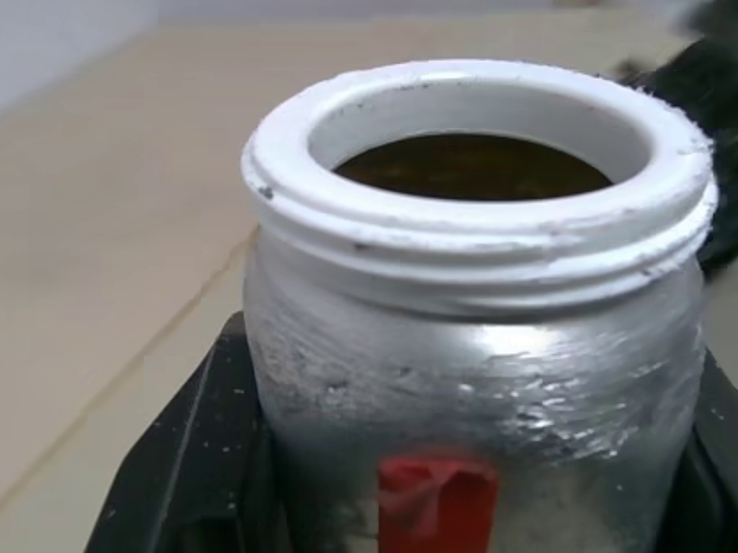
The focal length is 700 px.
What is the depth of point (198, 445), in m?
0.07
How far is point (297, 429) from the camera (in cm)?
6.3
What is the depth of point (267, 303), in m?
0.06
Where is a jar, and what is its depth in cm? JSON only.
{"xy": [516, 340], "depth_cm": 5.5}
